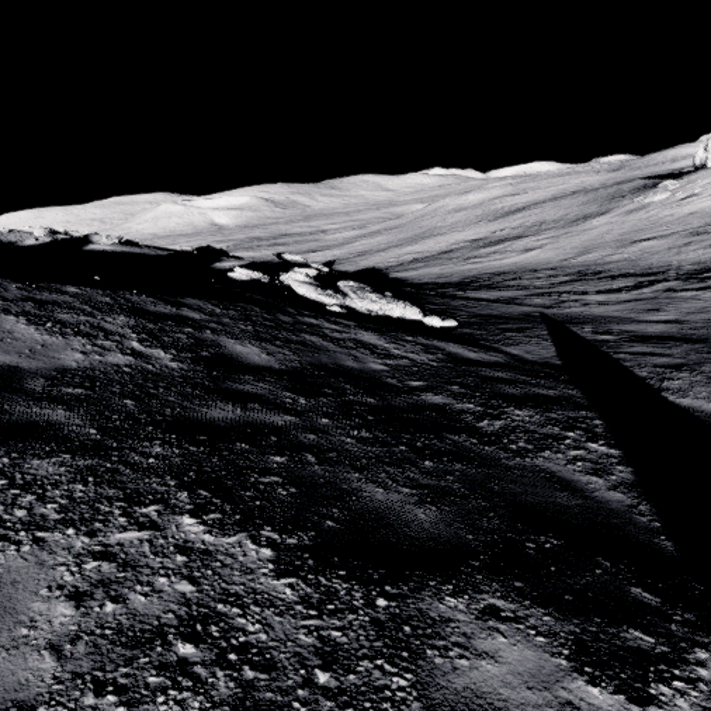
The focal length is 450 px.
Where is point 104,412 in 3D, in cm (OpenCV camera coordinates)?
(-232, 52, 433)

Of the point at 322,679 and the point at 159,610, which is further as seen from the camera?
the point at 159,610

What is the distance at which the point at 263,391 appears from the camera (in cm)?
556

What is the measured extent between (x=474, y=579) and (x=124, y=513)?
7.32 ft

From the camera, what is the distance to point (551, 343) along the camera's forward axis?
10.3 m

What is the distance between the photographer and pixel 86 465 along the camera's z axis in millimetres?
3406

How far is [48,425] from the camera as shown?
3.93 metres

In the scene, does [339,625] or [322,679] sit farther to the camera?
[339,625]

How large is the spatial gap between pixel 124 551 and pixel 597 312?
50.4 feet

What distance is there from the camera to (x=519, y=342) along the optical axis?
1049cm

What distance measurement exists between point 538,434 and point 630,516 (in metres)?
1.52

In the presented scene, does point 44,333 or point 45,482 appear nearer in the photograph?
point 45,482

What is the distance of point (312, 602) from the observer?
8.11ft

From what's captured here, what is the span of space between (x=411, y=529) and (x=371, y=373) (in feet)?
13.4

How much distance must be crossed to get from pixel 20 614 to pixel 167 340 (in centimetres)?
481

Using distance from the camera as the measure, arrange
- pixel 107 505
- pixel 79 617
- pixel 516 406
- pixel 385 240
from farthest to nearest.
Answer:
pixel 385 240 → pixel 516 406 → pixel 107 505 → pixel 79 617

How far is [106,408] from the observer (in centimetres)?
442

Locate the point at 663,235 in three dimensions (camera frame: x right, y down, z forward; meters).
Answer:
(18.14, -7.08, 25.32)

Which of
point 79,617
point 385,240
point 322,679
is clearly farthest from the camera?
point 385,240

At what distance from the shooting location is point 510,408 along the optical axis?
597 cm

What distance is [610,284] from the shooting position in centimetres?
1866

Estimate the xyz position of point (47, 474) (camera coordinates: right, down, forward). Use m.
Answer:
(-2.12, 0.81, 3.24)

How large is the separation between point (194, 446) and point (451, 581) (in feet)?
7.77
